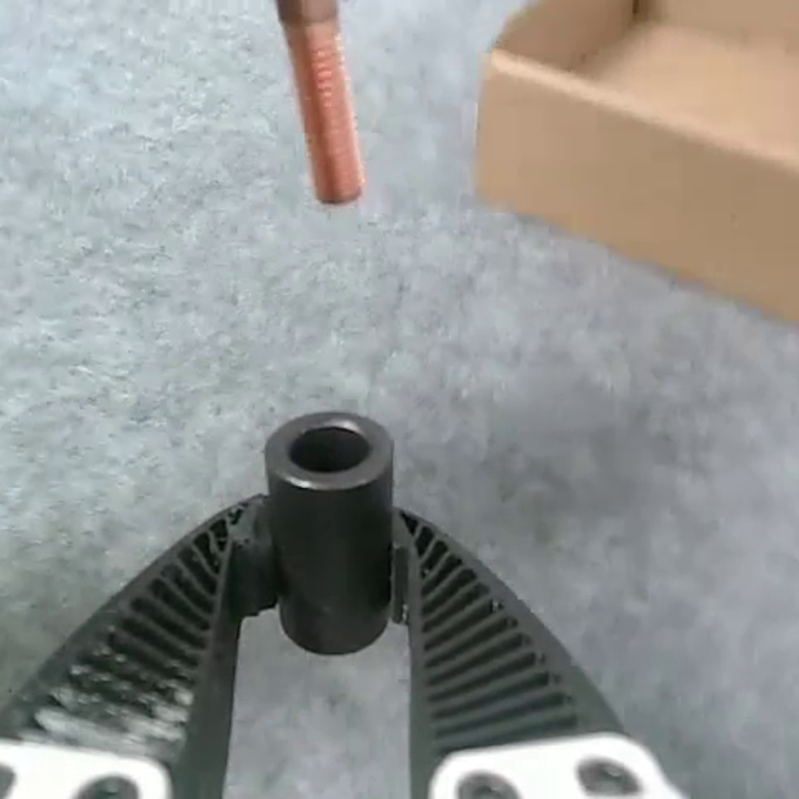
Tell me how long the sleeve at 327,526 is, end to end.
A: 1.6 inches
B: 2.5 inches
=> A
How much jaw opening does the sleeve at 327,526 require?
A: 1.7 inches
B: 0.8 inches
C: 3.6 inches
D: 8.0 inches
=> B
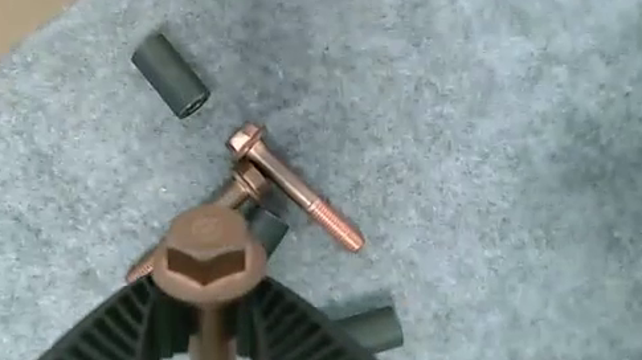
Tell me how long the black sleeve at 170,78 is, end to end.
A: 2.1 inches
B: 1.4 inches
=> B
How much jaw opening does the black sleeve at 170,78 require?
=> 0.7 inches
